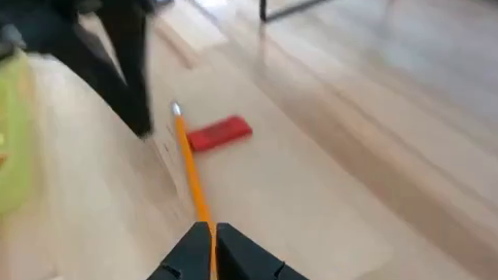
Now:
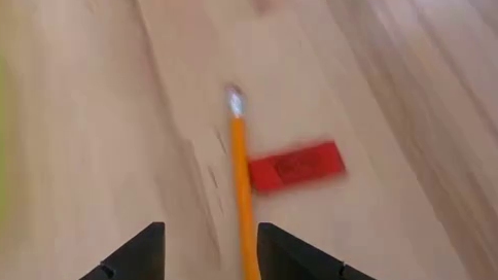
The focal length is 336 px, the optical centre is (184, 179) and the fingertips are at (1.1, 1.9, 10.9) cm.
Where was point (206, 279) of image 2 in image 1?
[168, 204]
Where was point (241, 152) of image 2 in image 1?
[181, 129]
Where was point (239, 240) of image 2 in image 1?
[187, 179]
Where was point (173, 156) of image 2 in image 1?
[141, 146]
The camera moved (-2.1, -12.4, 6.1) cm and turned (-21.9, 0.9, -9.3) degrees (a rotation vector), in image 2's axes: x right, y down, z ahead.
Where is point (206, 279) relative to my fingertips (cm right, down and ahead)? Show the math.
In image 1: (168, 204)
Lens distortion: small
With the camera's turn undone = (168, 204) rotated by (21.9, -0.9, 9.3) degrees = (169, 69)
Disparity in y = 69 − 279 = -210 px
Pixels from centre = 69 − 179 = -110 px
Depth = (focal length × move down − pixels from centre × move ahead) / disparity = (336 × (-12.4) − (-110) × 6.1) / (-210) = (-4166.4 − (-671)) / (-210) = -3495.4 / (-210) = 16.6 cm
Right of the camera = (x − centre x) × depth / focal length = (206 − 184) × 16.6 / 336 = 1.1 cm
Down from the camera = (y − centre y) × depth / focal length = (279 − 179) × 16.6 / 336 = 4.9 cm
Offset = (right, down, depth) − fingertips = (1.1, 4.9, 16.6) − (1.1, 1.9, 10.9) = (0.0, 3.0, 5.7) cm
Between the fingers? no
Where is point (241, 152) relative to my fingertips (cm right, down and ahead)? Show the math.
In image 1: (181, 129)
Lens distortion: small
With the camera's turn undone = (181, 129) rotated by (21.9, -0.9, 9.3) degrees = (196, -17)
Disparity in y = -17 − 152 = -169 px
Pixels from centre = -17 − 179 = -196 px
Depth = (focal length × move down − pixels from centre × move ahead) / disparity = (336 × (-12.4) − (-196) × 6.1) / (-169) = (-4166.4 − (-1195.6)) / (-169) = -2970.8 / (-169) = 17.6 cm
Right of the camera = (x − centre x) × depth / focal length = (241 − 184) × 17.6 / 336 = 3.0 cm
Down from the camera = (y − centre y) × depth / focal length = (152 − 179) × 17.6 / 336 = -1.4 cm
Offset = (right, down, depth) − fingertips = (3.0, -1.4, 17.6) − (1.1, 1.9, 10.9) = (1.9, -3.3, 6.7) cm
Between the fingers? no
